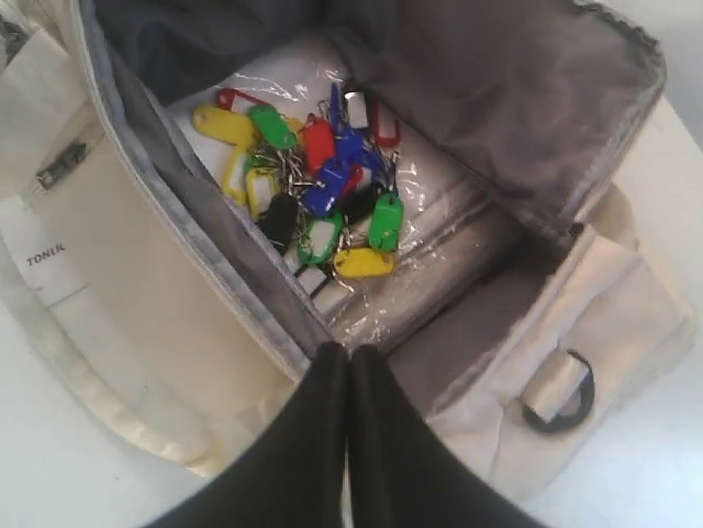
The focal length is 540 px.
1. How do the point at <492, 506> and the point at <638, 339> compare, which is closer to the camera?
The point at <492, 506>.
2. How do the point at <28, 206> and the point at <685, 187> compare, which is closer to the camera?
The point at <28, 206>.
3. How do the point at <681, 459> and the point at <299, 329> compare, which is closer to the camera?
The point at <299, 329>.
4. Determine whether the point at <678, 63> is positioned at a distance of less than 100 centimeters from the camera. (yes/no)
Yes.
